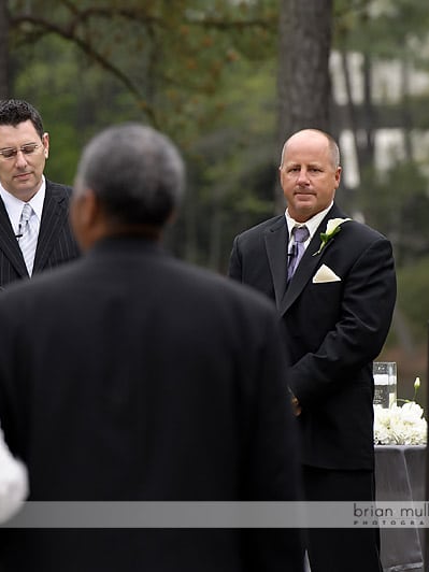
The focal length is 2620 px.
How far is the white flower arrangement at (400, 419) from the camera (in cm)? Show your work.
Endpoints: (374, 422), (426, 422)
True size ≈ 27.9 cm
Size in pixels = 426 − 374 = 52 px
Distance = focal length × true size ÷ size in pixels = 2620 × 27.9 ÷ 52 = 1405.7 cm
